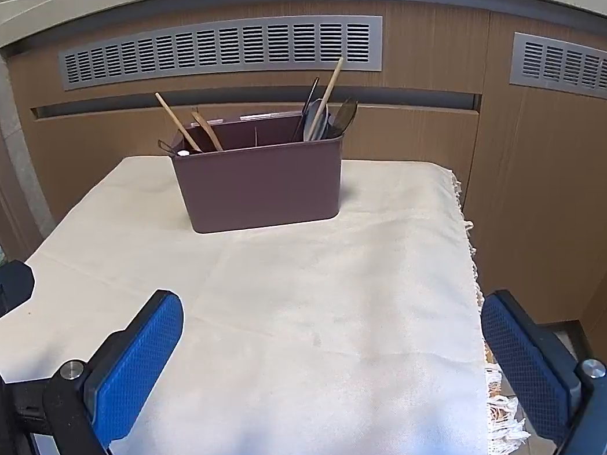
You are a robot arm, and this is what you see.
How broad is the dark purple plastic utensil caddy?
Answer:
17.8cm
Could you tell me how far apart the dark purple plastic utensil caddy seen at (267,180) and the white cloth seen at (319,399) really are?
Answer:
22.9cm
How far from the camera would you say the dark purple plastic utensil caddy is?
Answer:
37.7cm
